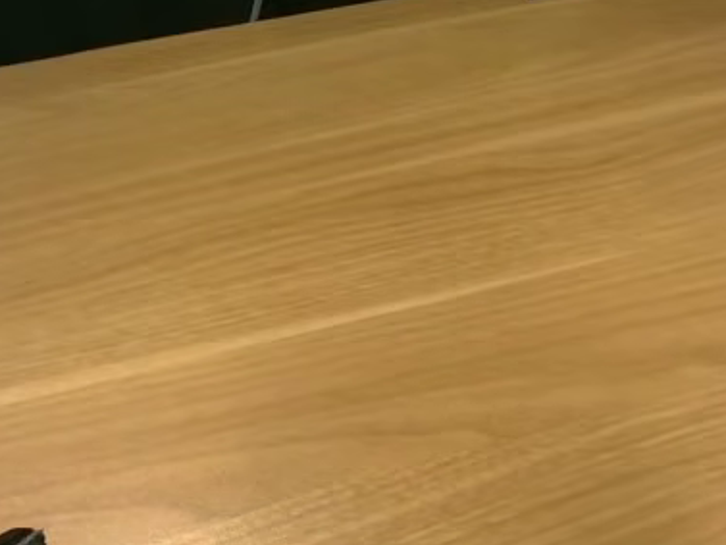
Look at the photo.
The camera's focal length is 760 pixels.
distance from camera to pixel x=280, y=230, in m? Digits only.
0.372
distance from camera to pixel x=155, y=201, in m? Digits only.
0.405
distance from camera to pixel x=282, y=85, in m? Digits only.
0.498
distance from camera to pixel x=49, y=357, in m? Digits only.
0.320
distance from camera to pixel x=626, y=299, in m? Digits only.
0.308
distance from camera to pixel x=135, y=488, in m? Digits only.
0.262
